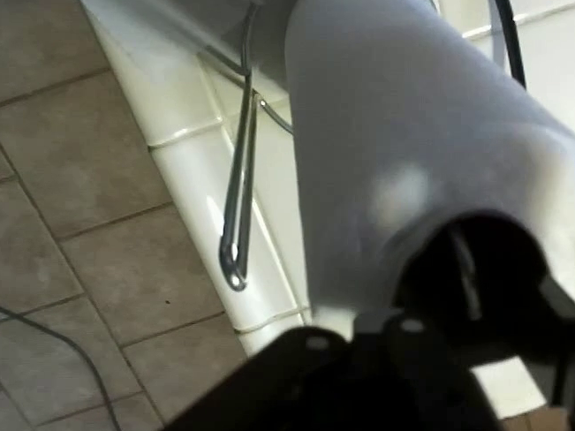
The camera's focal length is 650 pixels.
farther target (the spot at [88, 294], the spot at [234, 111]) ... spot at [88, 294]
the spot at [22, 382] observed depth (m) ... 1.61
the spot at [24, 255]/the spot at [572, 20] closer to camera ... spot at [572, 20]
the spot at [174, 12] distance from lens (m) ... 0.39
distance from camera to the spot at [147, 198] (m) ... 1.42
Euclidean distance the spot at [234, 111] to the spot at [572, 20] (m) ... 0.23
